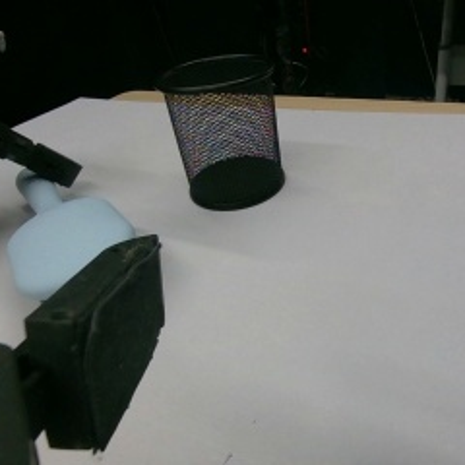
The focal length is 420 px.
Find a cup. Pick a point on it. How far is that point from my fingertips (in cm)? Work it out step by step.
Where the fingertips would meet: pixel (319, 256), depth ≈ 11.2 cm
Cup: pixel (216, 90), depth ≈ 27.9 cm
Ahead = object depth - fingertip depth = 27.9 - 11.2 = 16.7 cm
Right of the fingertips ≈ -5.5 cm
Down from the fingertips ≈ -10.0 cm
Straight-line distance = √(ahead² + right² + down²) = √(16.7² + (-5.5)² + (-10.0)²) = 20.2 cm
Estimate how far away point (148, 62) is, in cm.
157.0
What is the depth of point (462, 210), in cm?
29.6
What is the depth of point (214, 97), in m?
0.284
